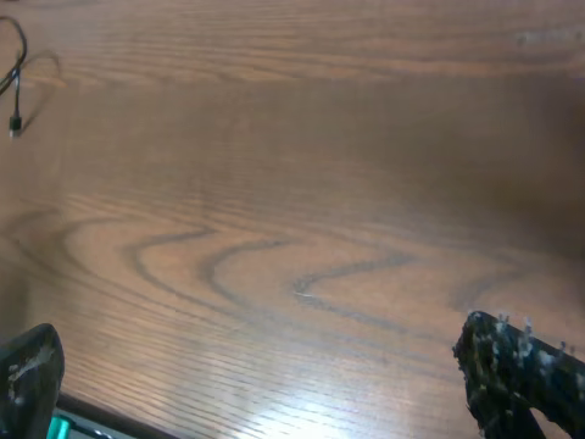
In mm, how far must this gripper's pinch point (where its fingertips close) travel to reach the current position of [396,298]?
280

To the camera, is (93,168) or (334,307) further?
(93,168)

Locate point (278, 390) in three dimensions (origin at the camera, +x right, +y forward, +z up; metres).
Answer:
(-0.013, 0.354, -0.153)

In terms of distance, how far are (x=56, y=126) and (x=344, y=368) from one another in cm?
48.0

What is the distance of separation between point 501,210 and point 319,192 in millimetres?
157

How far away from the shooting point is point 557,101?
0.372 metres

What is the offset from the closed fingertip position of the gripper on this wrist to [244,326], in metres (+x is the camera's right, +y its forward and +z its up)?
(-0.036, 0.282, -0.068)

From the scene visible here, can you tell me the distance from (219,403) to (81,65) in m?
0.490

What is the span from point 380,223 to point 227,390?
0.211 metres

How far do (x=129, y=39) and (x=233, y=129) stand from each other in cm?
23.4

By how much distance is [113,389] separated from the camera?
38.7 cm

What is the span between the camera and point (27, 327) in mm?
432

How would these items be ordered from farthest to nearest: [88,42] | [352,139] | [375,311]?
[88,42], [352,139], [375,311]

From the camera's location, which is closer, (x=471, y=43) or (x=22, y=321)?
(x=471, y=43)

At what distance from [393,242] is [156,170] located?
0.274 metres

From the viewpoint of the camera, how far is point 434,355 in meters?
0.335

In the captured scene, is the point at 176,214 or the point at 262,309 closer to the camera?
the point at 262,309

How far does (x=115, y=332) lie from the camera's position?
40.5 centimetres

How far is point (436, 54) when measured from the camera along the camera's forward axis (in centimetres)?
41.2

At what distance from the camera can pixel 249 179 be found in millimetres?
420

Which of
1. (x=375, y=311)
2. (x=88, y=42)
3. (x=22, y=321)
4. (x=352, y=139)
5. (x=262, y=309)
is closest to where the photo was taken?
(x=375, y=311)

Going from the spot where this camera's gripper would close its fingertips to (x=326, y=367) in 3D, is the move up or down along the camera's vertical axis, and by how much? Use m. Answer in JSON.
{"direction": "down", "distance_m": 0.095}

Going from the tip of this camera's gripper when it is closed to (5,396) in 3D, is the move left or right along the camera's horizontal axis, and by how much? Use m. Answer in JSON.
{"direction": "left", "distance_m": 0.044}

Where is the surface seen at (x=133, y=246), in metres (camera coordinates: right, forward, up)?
(-0.180, 0.430, -0.031)

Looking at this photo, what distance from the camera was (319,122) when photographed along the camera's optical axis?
420mm

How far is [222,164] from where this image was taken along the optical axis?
17.05 inches

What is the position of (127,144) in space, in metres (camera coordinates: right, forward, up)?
(-0.206, 0.473, 0.094)
